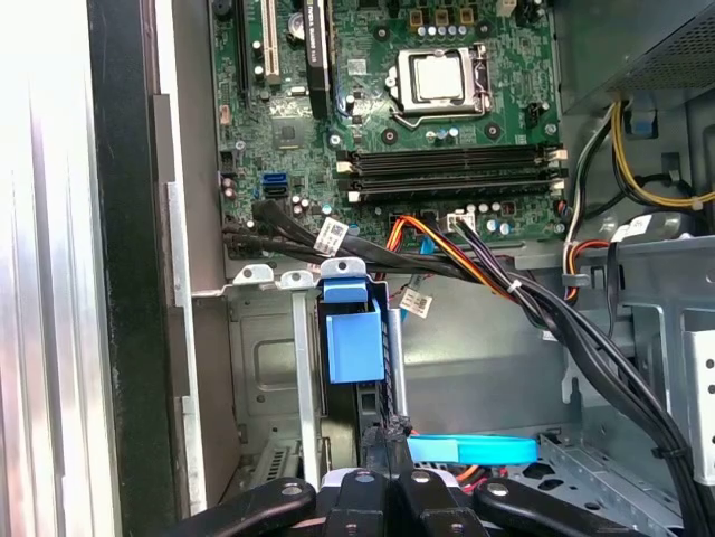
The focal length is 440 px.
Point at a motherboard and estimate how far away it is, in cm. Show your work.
Position in the image: (365, 112)
Edges: (217, 121), (558, 121)
Apparent span = 558 - 217 = 341 px
Physical span ≈ 24.6 cm
Distance = focal length · physical span / apparent span = 440 · 24.6 / 341 = 31.7 cm
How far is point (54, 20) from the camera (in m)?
0.322
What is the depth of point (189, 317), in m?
0.158
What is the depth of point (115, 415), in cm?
14.9
